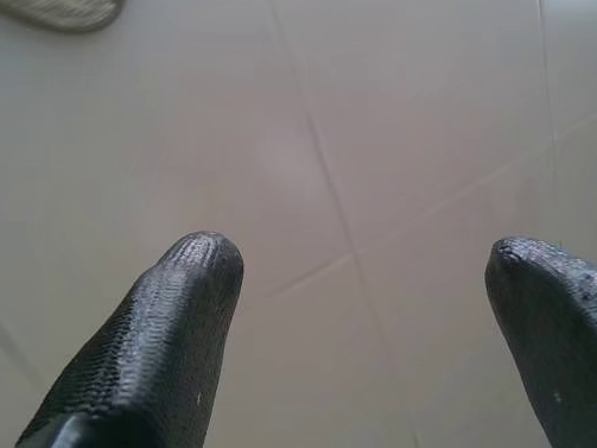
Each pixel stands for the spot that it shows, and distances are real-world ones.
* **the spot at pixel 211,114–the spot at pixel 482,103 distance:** 18.3 cm
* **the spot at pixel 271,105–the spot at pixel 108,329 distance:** 21.0 cm
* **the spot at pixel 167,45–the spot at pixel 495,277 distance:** 19.2 cm
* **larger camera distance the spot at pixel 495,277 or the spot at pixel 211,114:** the spot at pixel 211,114
